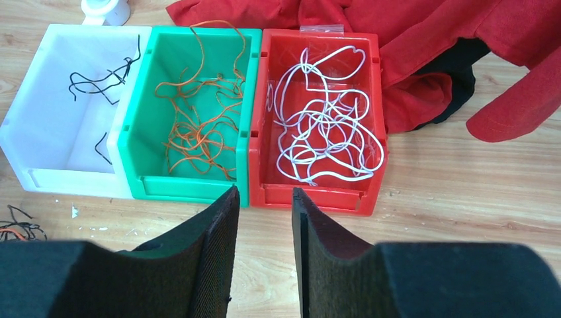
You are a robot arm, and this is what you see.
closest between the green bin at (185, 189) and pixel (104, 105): The green bin at (185, 189).
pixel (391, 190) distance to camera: 31 cm.
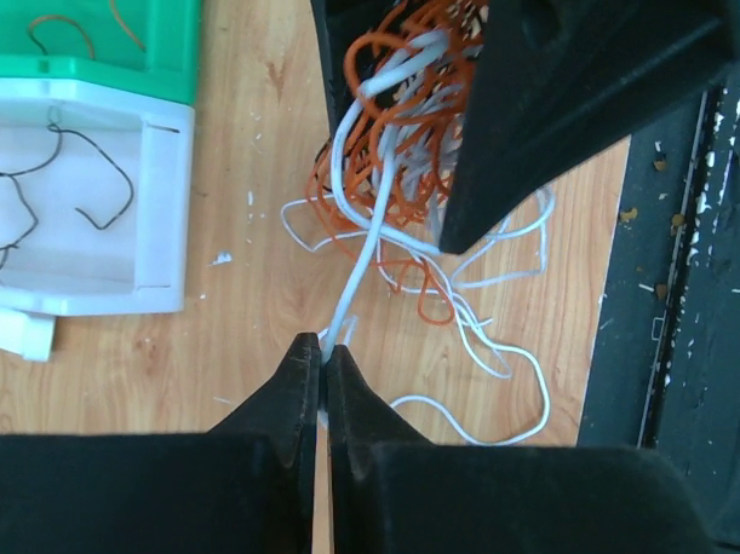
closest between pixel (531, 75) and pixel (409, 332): Pixel (531, 75).
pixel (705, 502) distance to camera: 30 cm.
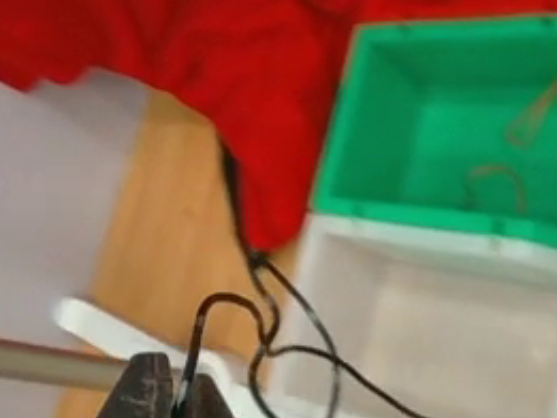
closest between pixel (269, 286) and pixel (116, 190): Pixel (269, 286).
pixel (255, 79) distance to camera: 68 cm.
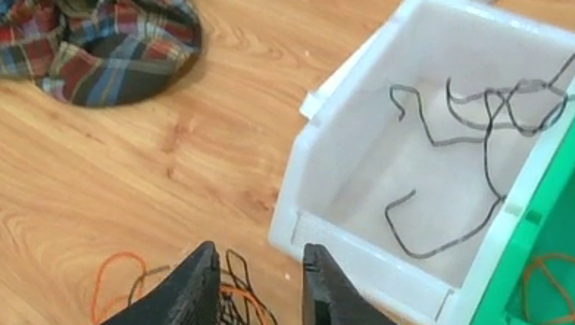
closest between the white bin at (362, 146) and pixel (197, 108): The white bin at (362, 146).
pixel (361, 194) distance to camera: 40 cm.
